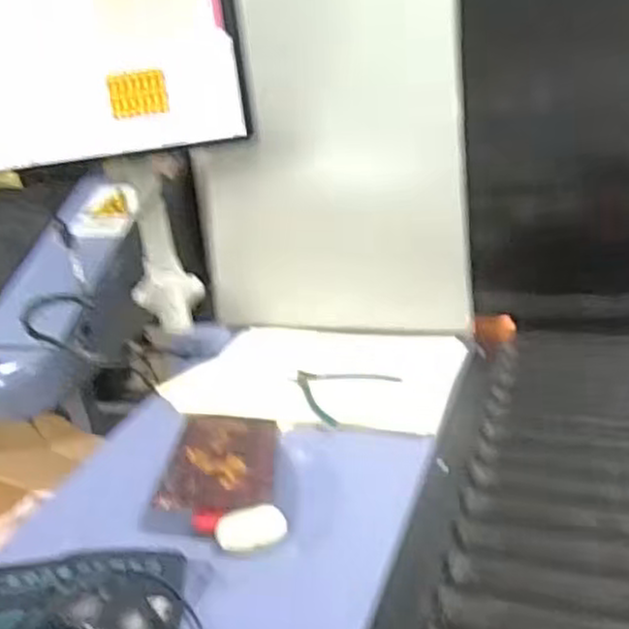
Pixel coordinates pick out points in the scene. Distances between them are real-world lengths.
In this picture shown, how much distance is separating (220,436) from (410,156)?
448 millimetres

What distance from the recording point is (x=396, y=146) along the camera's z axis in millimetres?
995

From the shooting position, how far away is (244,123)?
0.959m

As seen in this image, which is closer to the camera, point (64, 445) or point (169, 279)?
point (169, 279)

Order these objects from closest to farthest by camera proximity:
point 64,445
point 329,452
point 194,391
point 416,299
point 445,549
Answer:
1. point 445,549
2. point 329,452
3. point 194,391
4. point 416,299
5. point 64,445

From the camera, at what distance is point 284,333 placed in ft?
3.572

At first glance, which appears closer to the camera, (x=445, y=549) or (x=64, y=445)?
(x=445, y=549)

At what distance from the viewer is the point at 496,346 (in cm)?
103.8

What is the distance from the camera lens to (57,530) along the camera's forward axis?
2.522 feet

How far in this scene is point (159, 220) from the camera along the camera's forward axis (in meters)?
1.046

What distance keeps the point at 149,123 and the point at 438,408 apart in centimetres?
50.8

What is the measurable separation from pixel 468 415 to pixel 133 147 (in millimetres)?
543

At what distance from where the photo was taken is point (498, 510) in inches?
27.38

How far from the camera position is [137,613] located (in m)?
0.573

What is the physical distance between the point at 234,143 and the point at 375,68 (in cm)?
20.8

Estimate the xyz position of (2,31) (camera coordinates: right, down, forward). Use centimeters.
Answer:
(-38.5, -35.0, 90.2)

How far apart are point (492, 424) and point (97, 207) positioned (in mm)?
1294

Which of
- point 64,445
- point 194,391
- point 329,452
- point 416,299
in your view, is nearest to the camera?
point 329,452

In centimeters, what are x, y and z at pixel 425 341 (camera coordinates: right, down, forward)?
(14.9, 3.6, 102.8)

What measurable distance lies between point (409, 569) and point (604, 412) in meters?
0.332

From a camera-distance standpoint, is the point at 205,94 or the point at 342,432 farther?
the point at 205,94

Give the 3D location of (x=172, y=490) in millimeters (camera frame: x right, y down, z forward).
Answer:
(-143, 177, 749)

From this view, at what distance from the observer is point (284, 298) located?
1.072 metres
